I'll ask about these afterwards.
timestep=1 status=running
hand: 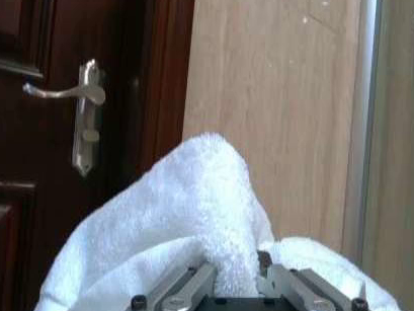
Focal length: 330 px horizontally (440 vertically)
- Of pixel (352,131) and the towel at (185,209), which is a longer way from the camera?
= pixel (352,131)
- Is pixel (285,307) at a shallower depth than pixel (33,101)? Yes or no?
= yes
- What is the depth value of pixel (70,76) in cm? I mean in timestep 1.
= 56.2
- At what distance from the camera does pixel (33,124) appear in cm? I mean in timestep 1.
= 53.8
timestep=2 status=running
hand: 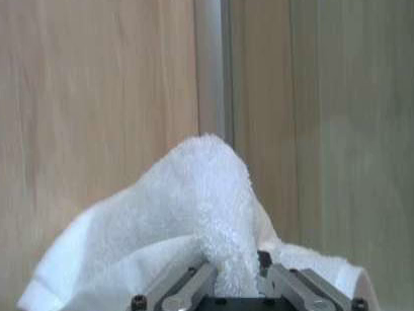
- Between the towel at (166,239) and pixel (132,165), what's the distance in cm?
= 15.8
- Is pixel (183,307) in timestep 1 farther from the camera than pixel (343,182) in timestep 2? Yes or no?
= no
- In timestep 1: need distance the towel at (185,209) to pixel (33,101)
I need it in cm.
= 43.9
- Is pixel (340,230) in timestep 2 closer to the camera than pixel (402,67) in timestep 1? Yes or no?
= no
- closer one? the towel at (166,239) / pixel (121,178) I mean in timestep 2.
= towel at (166,239)
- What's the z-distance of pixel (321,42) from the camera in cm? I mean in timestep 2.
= 108.9
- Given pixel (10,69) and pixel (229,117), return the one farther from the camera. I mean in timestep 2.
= pixel (229,117)
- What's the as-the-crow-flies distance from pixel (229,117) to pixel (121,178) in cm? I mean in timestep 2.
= 16.8
